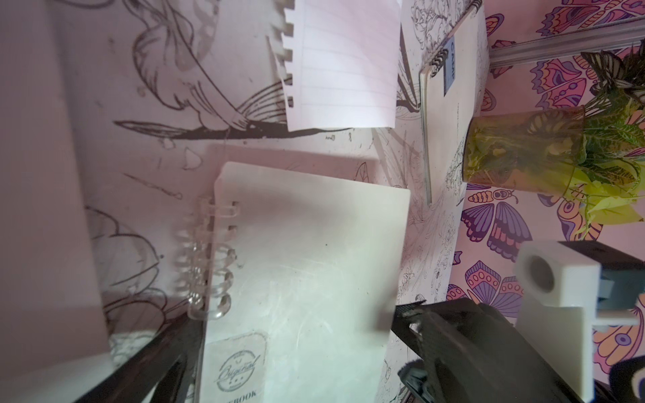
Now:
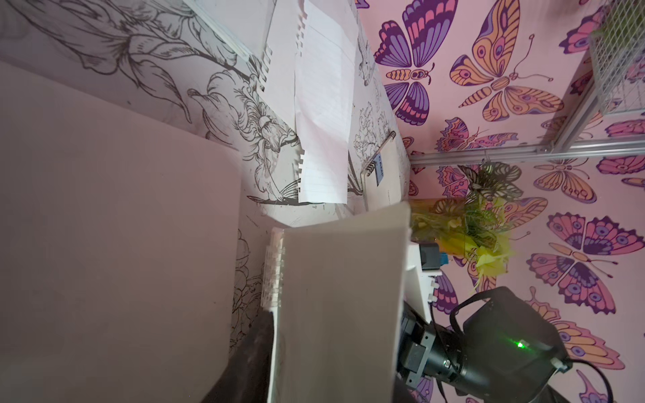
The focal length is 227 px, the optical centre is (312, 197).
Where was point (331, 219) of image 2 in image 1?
[364, 157]
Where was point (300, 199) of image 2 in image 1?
[295, 124]
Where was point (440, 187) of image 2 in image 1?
[534, 95]
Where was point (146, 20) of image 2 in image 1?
out of view
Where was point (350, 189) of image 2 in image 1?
[400, 102]
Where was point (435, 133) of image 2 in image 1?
[546, 2]
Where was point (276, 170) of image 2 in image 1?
[217, 51]
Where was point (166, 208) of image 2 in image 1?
out of view
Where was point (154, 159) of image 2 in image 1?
out of view
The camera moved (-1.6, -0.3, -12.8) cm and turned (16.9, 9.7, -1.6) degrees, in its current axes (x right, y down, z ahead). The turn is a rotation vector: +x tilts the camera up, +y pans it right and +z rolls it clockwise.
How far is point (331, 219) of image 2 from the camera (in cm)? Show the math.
Same point in image 1: (364, 157)
Lens distortion: small
Without the rotation = (364, 157) rotated by (-16.9, -9.7, 1.6) degrees = (324, 226)
Disparity in x = 324 - 331 = -7 px, too small to triangulate
Estimated depth ≈ 31.6 cm
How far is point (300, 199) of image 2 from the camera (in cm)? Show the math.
Same point in image 1: (295, 124)
Lens distortion: small
Without the rotation = (295, 124) rotated by (-16.9, -9.7, 1.6) degrees = (258, 192)
Disparity in x = 258 - 300 = -42 px
Pixels from centre = 258 - 312 = -54 px
Depth = (focal length × move right - pixels from centre × move ahead) / disparity = (227 × (-1.6) - (-54) × (-12.8)) / (-42) = (-363.2 - 691.2) / (-42) = -1054.4 / (-42) = 25.1 cm
